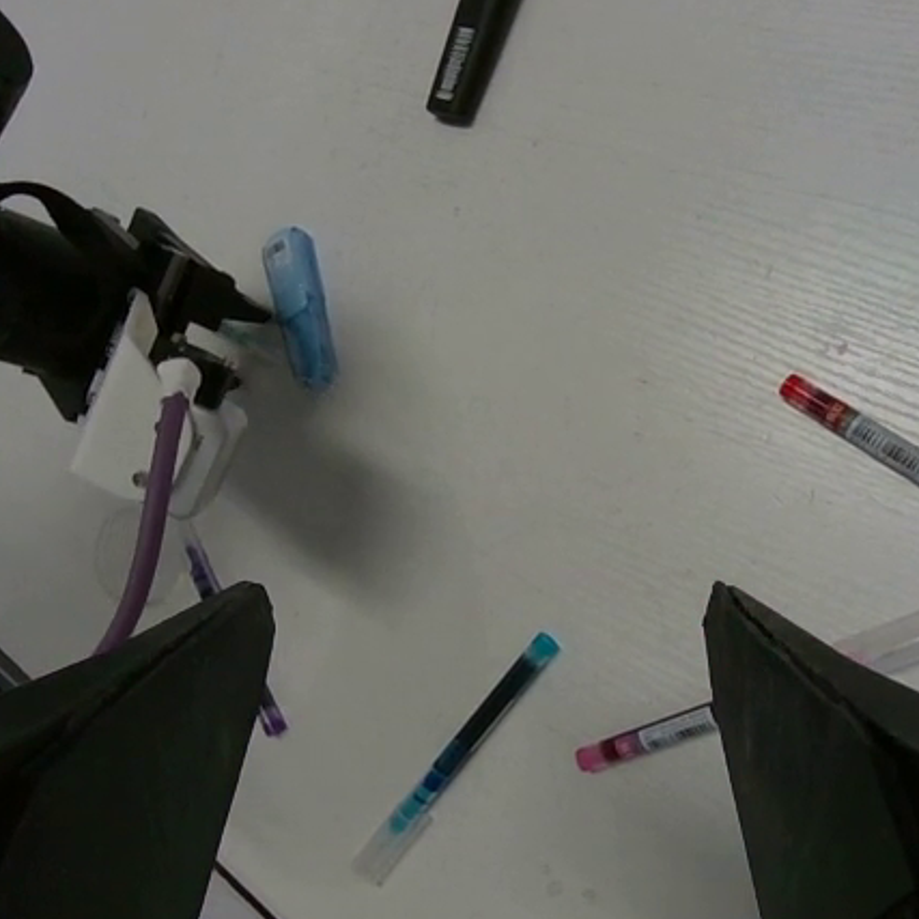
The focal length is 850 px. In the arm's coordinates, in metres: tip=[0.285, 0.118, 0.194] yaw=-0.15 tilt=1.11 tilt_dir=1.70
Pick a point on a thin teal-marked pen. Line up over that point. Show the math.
Thin teal-marked pen: at (409, 821)
Where the gripper would land: (748, 624)
Error right in the picture ~ -0.149 m
Error up in the picture ~ -0.084 m
Picture right, in the arm's axes = (cos(yaw), sin(yaw)) = (cos(-0.15), sin(-0.15)) = (0.989, -0.149)
Picture up, in the arm's axes = (-sin(yaw), cos(yaw)) = (0.149, 0.989)
Move = error right * picture right + error up * picture up = -0.149 * (0.989, -0.149) + (-0.084) * (0.149, 0.989) = (-0.160, -0.061) m
Target = tip + move = (0.285, 0.118) + (-0.160, -0.061) = (0.125, 0.057) m
Distance to move = sqrt((-0.160)**2 + (-0.061)**2) = 0.171 m
Lined up to begin with (within 0.02 m)? 0.171 >= 0.02, so no
